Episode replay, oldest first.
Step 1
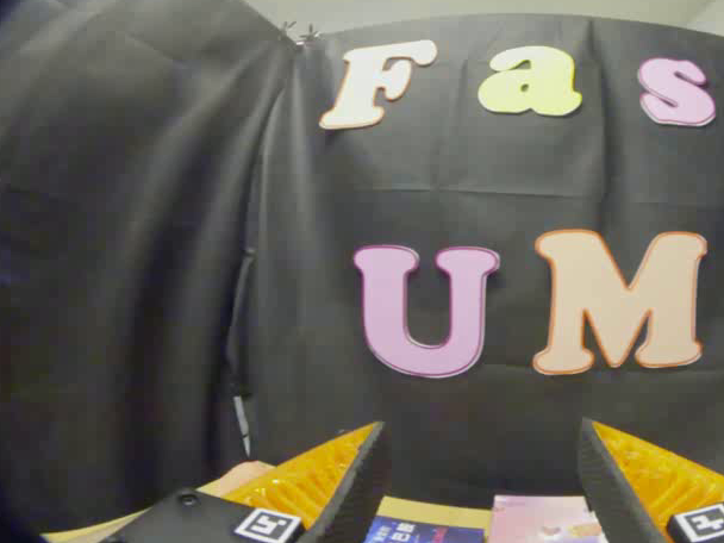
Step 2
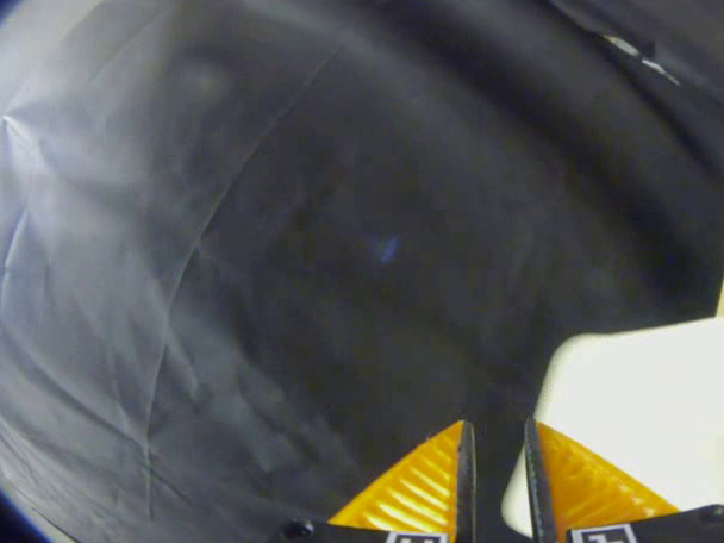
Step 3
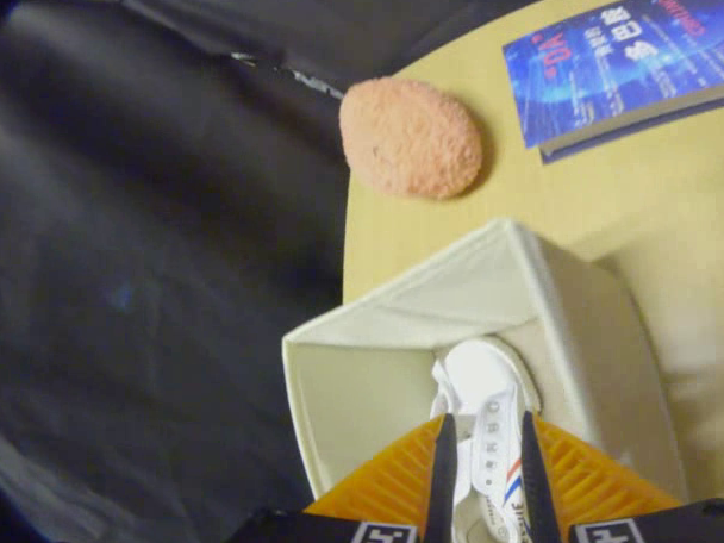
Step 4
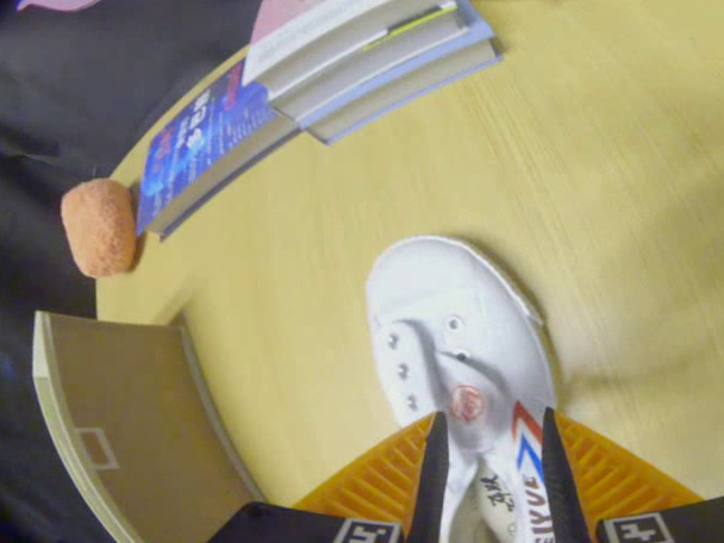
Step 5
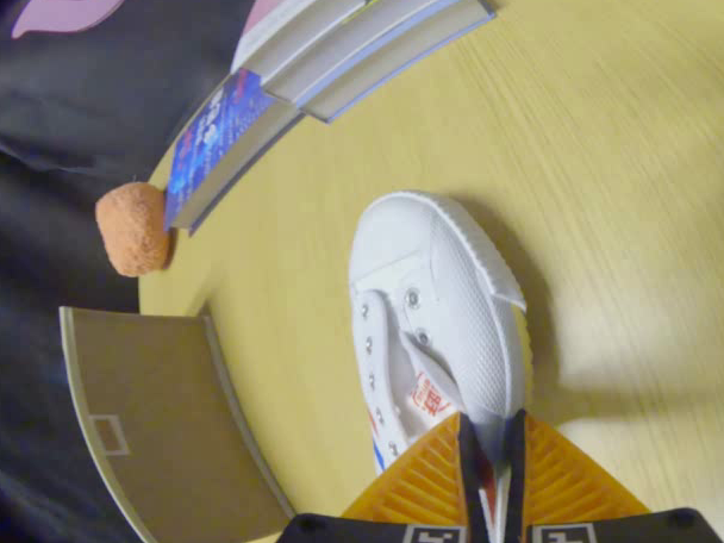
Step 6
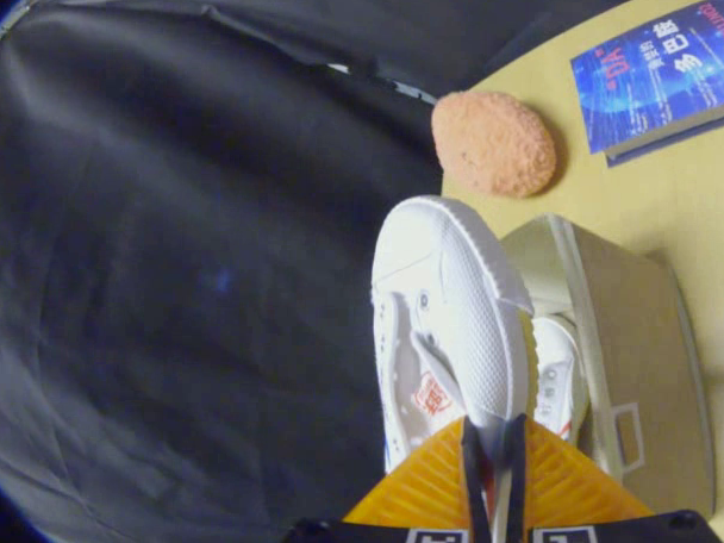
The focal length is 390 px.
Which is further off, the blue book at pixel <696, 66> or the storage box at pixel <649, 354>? the blue book
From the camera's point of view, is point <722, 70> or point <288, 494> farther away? point <288, 494>
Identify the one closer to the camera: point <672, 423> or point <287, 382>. point <672, 423>
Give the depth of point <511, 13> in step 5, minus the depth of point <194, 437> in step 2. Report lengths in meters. -0.215 m
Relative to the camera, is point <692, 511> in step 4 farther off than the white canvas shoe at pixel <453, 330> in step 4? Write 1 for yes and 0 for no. 0
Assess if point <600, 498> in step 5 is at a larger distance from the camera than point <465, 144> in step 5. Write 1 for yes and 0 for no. 0
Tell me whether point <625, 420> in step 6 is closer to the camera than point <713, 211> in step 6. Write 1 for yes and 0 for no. 1
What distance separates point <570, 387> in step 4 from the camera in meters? approximately 0.191 m
